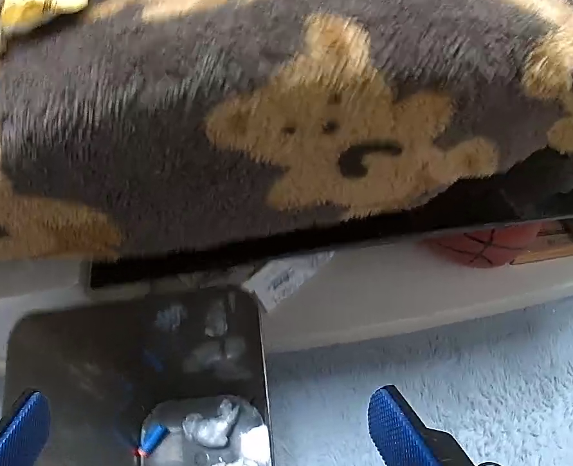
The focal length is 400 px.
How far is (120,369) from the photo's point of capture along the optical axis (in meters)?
0.224

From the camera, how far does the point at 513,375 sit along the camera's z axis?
42.6cm

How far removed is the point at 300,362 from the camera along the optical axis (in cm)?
45.3

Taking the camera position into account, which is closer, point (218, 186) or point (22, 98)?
point (22, 98)

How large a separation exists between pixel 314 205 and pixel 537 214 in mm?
243

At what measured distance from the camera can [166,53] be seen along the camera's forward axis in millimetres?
129

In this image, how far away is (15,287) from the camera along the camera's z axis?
269 millimetres

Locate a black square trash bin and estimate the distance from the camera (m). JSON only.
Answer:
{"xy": [77, 374], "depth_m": 0.222}

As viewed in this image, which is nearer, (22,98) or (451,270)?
(22,98)

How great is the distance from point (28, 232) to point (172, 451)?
294 millimetres

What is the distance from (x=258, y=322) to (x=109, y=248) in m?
0.100

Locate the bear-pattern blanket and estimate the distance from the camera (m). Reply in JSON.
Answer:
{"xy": [271, 104], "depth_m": 0.139}

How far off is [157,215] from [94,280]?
14.1 centimetres

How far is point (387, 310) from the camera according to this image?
17.69 inches

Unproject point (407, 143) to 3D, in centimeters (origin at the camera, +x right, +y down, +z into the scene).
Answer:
(5.4, -4.0, 16.6)

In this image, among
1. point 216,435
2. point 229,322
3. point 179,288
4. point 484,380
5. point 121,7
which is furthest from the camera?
point 484,380

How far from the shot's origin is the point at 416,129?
0.522 ft

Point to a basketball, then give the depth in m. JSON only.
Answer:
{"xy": [483, 245], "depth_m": 0.373}

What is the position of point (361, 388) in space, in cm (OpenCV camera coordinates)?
(9.3, 17.7, 43.3)

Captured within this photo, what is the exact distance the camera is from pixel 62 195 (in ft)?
0.508
